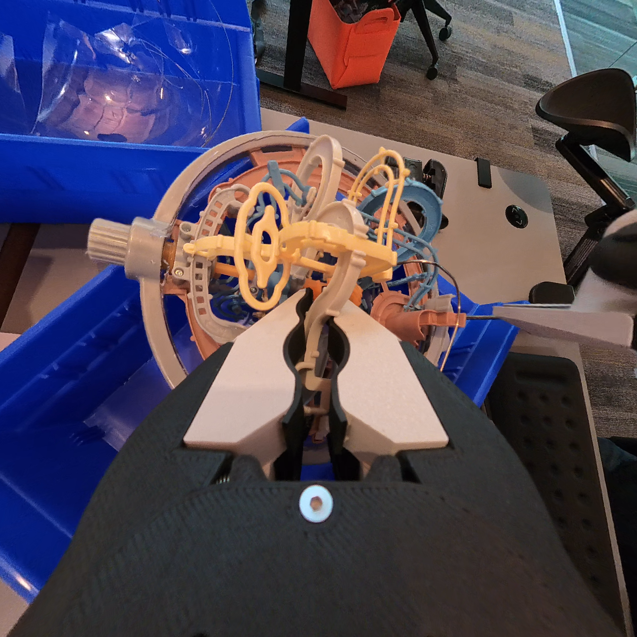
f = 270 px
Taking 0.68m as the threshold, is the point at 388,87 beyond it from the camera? yes
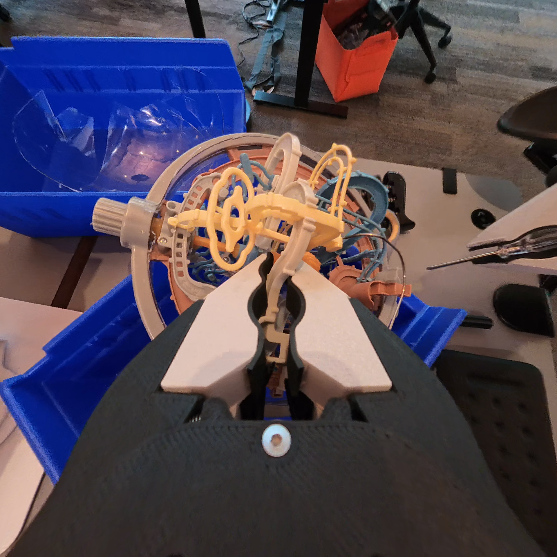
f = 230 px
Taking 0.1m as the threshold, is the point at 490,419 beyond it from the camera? yes
